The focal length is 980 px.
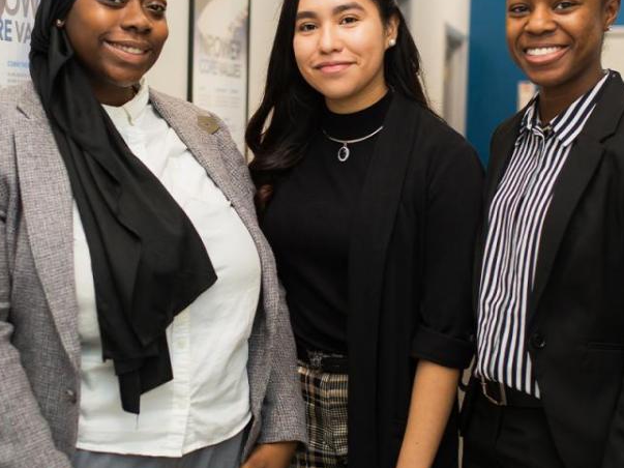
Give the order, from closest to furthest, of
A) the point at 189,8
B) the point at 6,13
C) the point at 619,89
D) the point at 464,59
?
the point at 619,89
the point at 6,13
the point at 189,8
the point at 464,59

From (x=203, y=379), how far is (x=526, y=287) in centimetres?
47

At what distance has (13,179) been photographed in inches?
47.6

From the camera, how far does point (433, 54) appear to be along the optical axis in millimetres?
6151

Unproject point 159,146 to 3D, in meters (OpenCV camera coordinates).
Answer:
(-0.22, -0.13, 1.42)

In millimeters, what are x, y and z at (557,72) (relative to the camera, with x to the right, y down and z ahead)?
(358, -236, 1461)

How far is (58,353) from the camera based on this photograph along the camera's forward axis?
4.04ft

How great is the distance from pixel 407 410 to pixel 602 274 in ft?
1.21

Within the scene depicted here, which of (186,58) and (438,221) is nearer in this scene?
(438,221)

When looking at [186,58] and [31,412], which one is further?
[186,58]

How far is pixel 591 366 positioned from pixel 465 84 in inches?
245

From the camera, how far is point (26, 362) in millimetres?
1236

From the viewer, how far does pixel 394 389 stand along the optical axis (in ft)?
4.93

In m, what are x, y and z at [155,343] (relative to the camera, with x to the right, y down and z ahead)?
(-0.20, 0.14, 1.26)

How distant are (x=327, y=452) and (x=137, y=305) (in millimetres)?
494

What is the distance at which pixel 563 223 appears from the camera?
135 cm

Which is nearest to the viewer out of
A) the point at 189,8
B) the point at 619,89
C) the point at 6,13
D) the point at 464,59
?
the point at 619,89

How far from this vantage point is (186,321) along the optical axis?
135cm

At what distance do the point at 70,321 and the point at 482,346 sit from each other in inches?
24.2

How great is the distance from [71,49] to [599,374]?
847mm

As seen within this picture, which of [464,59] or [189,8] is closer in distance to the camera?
[189,8]

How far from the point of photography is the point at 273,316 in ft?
4.81

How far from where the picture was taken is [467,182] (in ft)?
5.00
